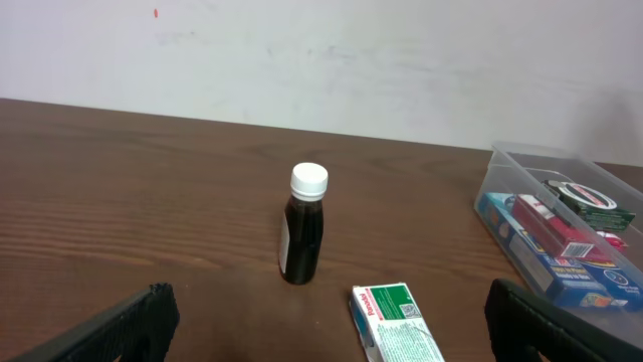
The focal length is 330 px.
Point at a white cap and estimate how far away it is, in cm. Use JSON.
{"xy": [308, 181], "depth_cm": 25.9}
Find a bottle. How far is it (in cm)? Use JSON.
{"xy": [302, 225], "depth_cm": 27.6}
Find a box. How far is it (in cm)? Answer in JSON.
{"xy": [396, 337], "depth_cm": 24.1}
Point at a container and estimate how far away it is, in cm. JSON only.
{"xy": [593, 287], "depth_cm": 31.5}
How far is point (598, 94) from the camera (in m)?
0.62
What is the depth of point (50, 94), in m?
0.56
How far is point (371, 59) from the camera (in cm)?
56.0
